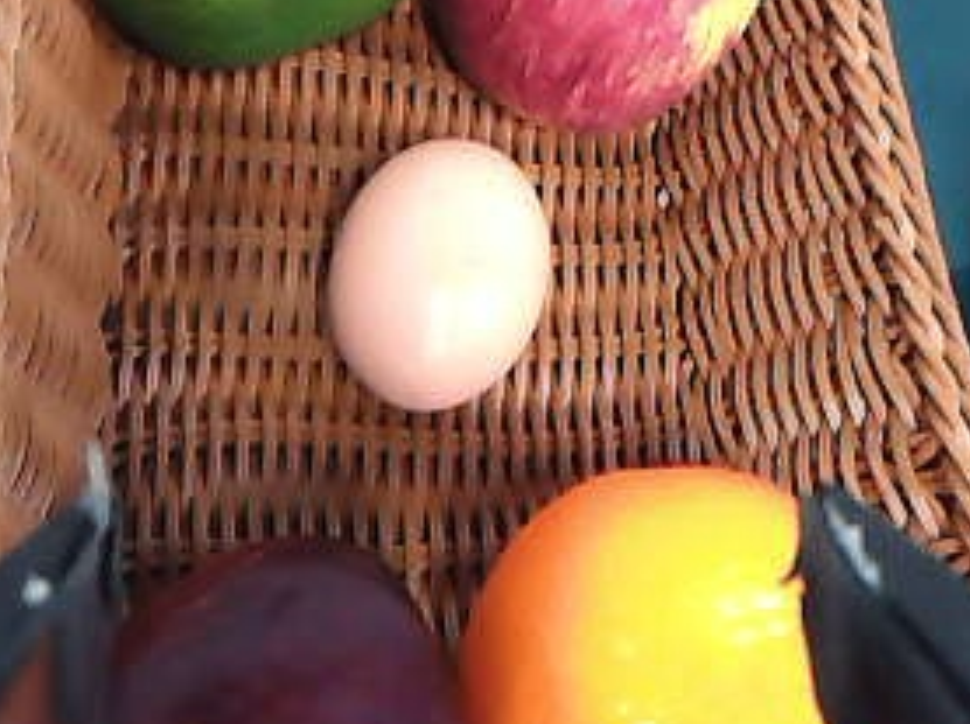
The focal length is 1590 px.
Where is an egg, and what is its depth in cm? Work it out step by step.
Position in the image: (442, 257)
Edge pixels: (378, 396), (500, 152)
Apparent size = √((500 - 378)² + (396 - 152)²) = 273 px
Real size ≈ 5.6 cm
Distance = focal length · real size / apparent size = 1590 · 5.6 / 273 = 32.6 cm
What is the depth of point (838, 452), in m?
0.325
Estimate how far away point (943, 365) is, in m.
0.316
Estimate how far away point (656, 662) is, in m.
0.261
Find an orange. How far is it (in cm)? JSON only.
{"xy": [635, 676], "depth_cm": 26.0}
